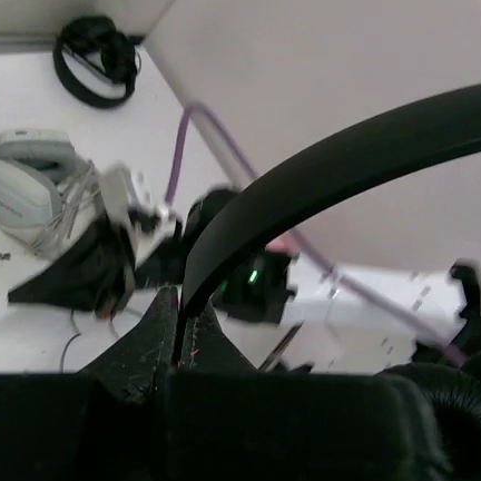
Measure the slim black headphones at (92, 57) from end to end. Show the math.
True size ≈ 15.2 cm
Edges: (57, 40), (135, 79)
Size in pixels = √((135 - 57)² + (79 - 40)²) = 87 px
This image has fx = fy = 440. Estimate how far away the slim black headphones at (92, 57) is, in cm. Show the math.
Distance from the camera = focal length × true size / size in pixels = 440 × 15.2 / 87 = 76.9 cm
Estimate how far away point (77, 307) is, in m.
0.42
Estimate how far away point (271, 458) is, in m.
0.03
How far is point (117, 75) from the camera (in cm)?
84.2
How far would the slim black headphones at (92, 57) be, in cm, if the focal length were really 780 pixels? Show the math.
Distance from the camera = focal length × true size / size in pixels = 780 × 15.2 / 87 = 136.3 cm
